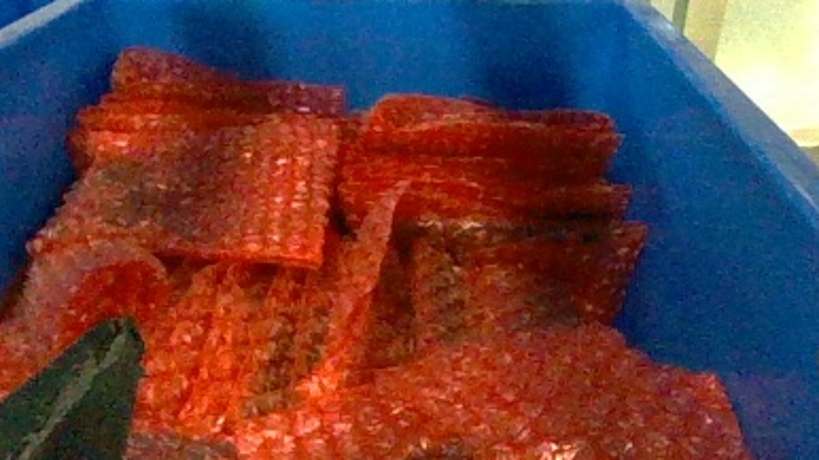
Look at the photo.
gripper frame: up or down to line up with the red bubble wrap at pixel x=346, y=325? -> down
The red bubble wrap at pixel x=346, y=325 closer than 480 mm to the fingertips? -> yes
